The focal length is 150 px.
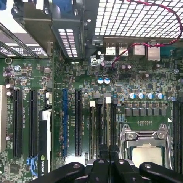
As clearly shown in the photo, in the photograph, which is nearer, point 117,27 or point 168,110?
point 117,27

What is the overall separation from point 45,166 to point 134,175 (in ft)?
0.291

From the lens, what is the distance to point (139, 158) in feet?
0.678

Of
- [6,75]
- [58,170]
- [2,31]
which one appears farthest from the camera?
[6,75]

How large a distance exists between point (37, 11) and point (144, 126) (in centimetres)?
19.1

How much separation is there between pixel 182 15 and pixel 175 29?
0.032 m

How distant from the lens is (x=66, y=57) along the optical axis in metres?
0.201

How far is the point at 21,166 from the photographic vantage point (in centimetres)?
20.7

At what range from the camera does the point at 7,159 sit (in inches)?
8.15

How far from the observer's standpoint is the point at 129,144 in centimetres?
20.8

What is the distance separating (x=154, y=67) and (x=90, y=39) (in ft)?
0.329

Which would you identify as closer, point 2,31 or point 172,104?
point 2,31

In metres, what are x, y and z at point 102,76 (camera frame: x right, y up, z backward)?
(0.016, 0.021, -0.217)

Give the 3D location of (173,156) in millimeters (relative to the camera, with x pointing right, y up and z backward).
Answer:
(121, -96, -215)

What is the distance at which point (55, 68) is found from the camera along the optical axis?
14.9cm

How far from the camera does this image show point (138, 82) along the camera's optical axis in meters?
0.219

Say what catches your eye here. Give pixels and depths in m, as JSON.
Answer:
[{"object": "processor socket", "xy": [146, 150], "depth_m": 0.208}]

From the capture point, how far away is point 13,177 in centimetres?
20.6
